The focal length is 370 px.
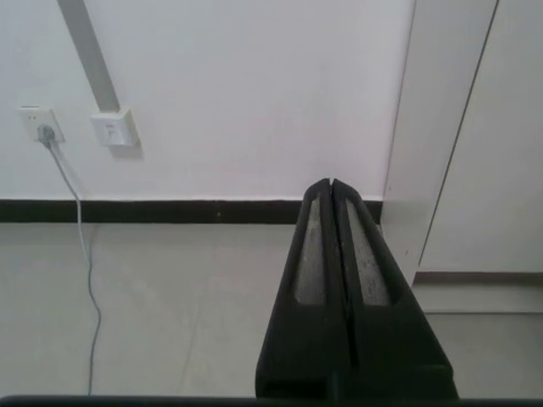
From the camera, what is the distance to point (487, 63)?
0.394 m

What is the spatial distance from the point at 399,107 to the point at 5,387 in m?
0.871

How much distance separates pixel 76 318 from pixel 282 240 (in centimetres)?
44.8

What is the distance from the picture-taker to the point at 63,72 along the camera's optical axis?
2.353 ft

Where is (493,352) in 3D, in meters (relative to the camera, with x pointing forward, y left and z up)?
(0.663, -0.422, -0.283)

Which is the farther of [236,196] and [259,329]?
[236,196]

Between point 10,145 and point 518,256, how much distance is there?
1017 mm

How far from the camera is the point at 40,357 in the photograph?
0.710 metres

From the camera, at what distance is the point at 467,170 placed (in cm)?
48.4

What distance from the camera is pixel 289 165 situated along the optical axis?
2.646ft

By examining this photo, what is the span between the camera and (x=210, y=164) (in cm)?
81.6

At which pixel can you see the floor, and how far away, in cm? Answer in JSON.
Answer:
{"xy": [166, 305], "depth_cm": 76.5}

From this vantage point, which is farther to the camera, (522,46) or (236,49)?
(236,49)

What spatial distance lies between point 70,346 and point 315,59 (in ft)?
2.313

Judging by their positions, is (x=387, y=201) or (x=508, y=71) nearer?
(x=508, y=71)

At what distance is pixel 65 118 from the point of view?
77.3cm

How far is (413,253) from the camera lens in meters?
0.615

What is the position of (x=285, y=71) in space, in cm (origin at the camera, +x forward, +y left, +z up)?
(68.7, -2.6, 24.5)

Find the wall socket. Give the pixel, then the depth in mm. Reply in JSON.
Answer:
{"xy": [41, 122], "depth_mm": 778}
